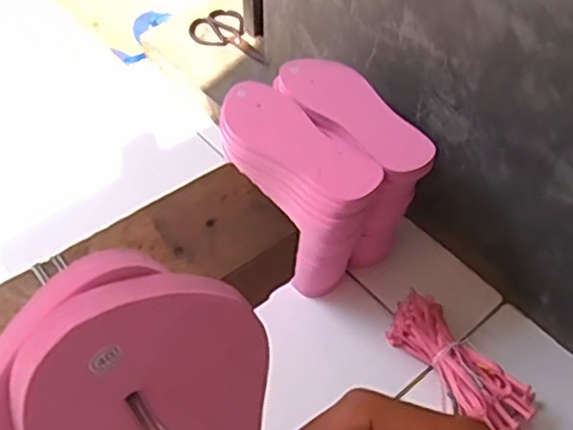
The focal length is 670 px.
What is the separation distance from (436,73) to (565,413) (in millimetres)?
442

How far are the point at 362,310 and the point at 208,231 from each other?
2.132 ft

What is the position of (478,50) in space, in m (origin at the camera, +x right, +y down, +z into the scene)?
(0.218, -0.187, 0.749)

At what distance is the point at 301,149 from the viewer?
804 mm

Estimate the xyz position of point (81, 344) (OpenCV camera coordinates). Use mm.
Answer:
(-64, 40, 212)

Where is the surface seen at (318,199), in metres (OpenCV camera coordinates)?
(0.037, -0.018, 0.766)

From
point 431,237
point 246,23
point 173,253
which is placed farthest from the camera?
point 246,23

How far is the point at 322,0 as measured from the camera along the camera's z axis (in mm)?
924

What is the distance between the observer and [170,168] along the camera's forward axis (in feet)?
3.689

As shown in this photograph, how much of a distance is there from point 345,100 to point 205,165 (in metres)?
0.339

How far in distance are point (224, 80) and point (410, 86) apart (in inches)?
14.84

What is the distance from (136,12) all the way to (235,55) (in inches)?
19.15

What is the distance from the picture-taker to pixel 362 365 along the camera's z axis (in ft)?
2.843

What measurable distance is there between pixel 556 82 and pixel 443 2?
164mm

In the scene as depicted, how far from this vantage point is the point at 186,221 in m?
0.303

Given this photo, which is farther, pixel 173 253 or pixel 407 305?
pixel 407 305

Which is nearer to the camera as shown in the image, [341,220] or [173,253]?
[173,253]

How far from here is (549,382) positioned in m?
0.837

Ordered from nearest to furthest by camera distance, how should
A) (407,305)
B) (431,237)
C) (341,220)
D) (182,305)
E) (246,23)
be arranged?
(182,305) → (341,220) → (407,305) → (431,237) → (246,23)

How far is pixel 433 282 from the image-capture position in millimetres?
921

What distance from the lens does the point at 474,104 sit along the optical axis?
0.794m

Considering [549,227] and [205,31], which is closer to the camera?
[549,227]

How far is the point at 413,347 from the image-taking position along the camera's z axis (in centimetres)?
85.1
